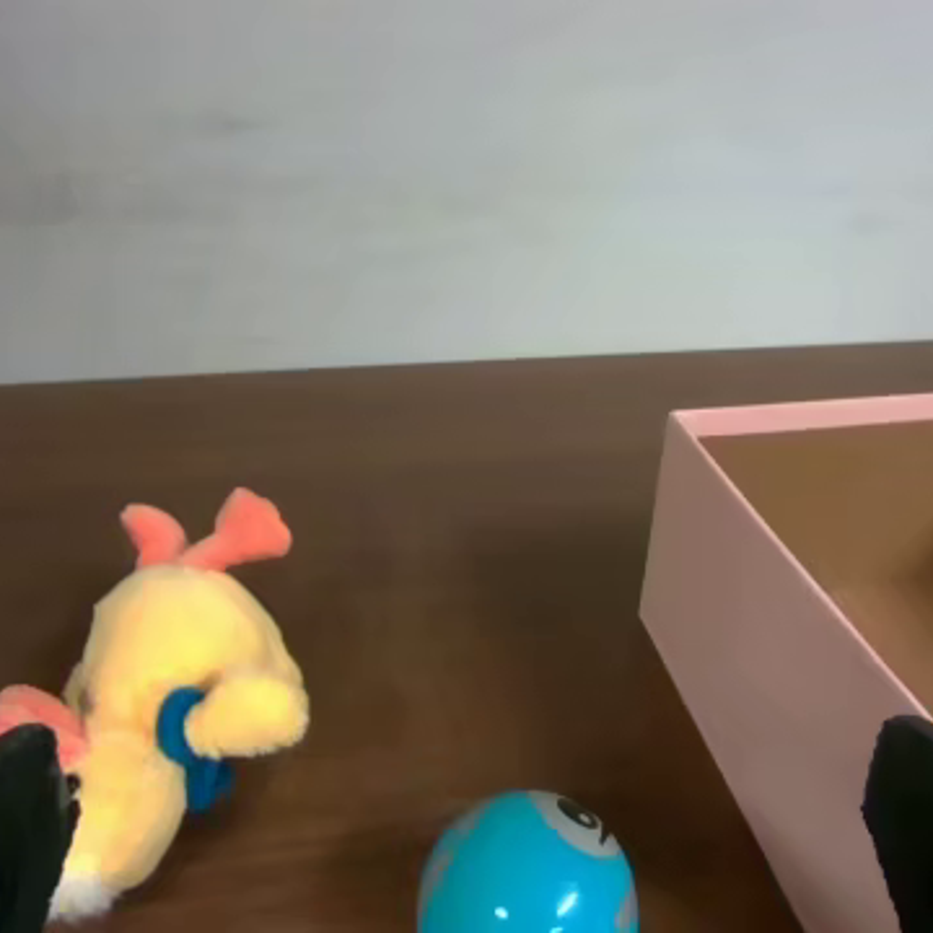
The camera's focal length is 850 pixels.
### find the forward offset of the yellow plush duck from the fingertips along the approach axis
About 13.8 cm, forward only.

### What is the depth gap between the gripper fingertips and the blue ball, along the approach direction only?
Still 7.2 cm.

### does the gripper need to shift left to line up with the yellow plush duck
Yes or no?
Yes

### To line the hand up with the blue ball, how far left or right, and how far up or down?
1.3 cm to the right and 10.8 cm down.

